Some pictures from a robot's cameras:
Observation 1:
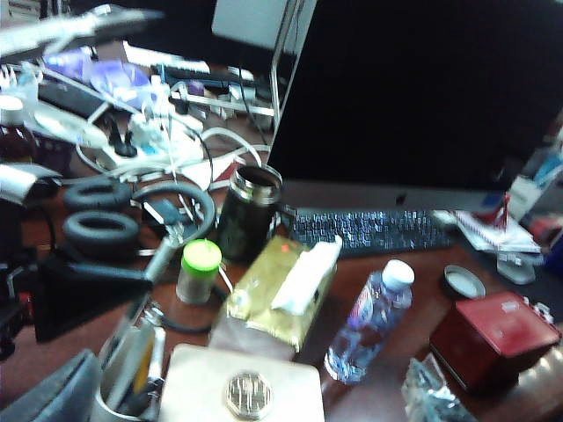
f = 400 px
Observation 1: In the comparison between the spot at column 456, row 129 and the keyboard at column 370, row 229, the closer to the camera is the spot at column 456, row 129.
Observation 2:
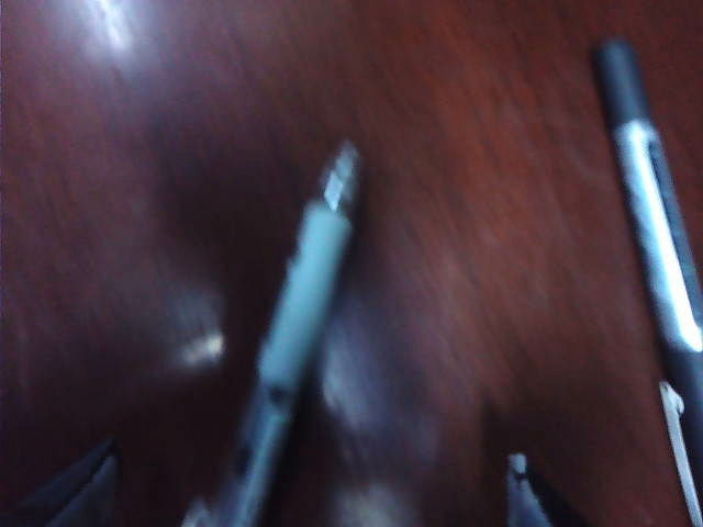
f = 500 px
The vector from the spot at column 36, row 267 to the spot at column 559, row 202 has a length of 127 millimetres.
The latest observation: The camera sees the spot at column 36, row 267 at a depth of 114 millimetres.
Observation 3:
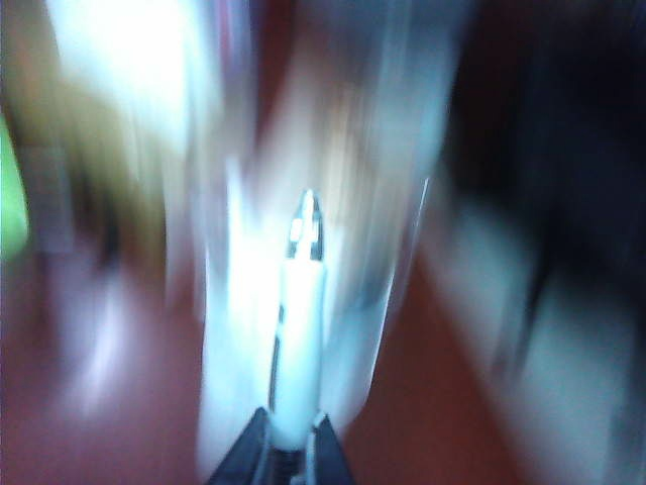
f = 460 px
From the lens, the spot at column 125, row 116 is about 291 millimetres away.
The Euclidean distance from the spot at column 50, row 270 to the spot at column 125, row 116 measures 122 millimetres.
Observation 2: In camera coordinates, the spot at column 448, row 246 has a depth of 125 millimetres.
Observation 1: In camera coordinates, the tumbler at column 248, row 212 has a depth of 602 millimetres.
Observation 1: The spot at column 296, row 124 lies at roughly 614 millimetres from the camera.
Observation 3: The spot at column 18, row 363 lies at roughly 279 millimetres from the camera.
